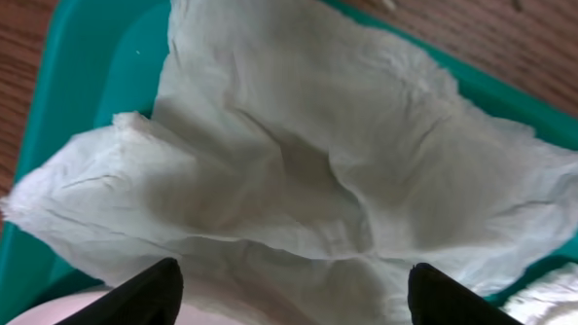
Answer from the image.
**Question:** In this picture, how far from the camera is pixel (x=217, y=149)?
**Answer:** around 11.4 cm

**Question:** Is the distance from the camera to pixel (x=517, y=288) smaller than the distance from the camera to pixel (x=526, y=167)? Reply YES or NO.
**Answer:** NO

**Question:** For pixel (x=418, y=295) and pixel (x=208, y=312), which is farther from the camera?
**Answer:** pixel (x=208, y=312)

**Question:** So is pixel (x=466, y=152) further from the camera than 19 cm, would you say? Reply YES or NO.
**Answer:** NO

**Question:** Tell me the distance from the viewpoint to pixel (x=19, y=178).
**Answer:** around 12.1 cm

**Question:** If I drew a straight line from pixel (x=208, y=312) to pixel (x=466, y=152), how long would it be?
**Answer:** around 10.7 cm

